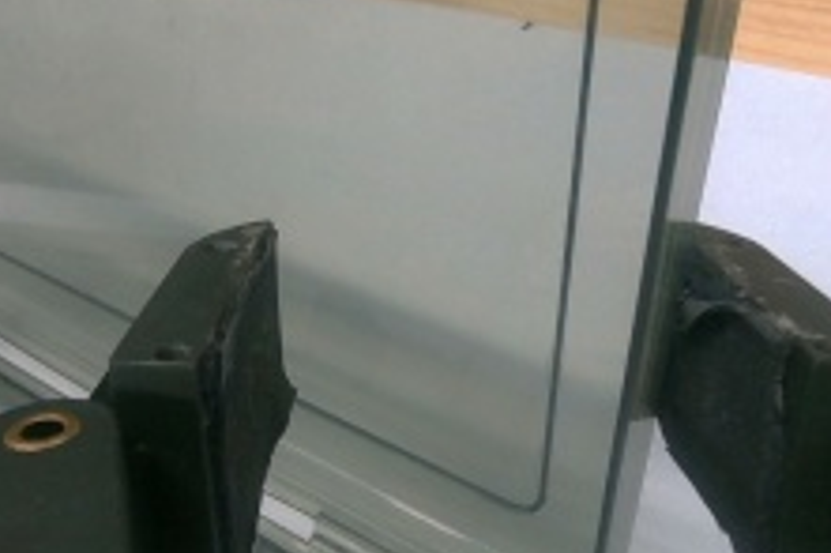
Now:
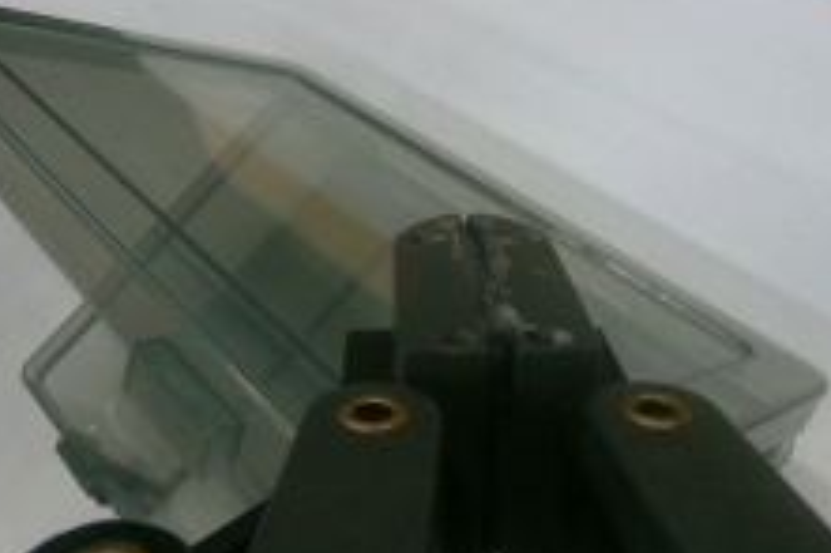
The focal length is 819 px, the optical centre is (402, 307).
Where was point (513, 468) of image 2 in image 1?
moved
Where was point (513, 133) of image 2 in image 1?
hidden
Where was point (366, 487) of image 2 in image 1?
on the gripper
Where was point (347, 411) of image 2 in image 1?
on the gripper
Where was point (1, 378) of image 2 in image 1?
out of view
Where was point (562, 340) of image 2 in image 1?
on the gripper
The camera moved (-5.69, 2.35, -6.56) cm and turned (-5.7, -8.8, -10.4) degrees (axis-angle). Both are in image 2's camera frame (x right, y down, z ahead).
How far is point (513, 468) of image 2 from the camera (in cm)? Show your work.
In image 1: it moved, so can't triangulate
Estimated depth ~ 8.6 cm
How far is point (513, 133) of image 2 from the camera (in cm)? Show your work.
In image 1: hidden, so can't triangulate
Estimated depth ~ 29.2 cm
